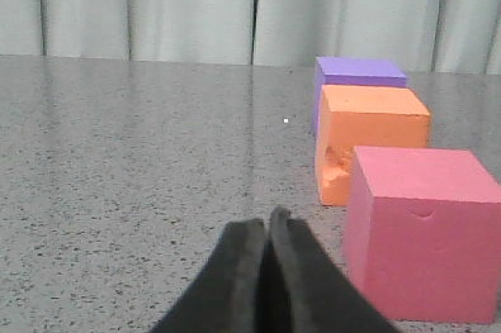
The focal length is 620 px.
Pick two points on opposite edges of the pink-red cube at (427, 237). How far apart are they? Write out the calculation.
Real span ~ 8.0 cm
Opposite edges: (422, 319), (433, 150)
Span in pixels = sqrt((433 - 422)**2 + (319 - 150)**2) = 169 px
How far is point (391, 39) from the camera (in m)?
0.717
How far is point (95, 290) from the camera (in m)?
0.287
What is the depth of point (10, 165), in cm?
41.9
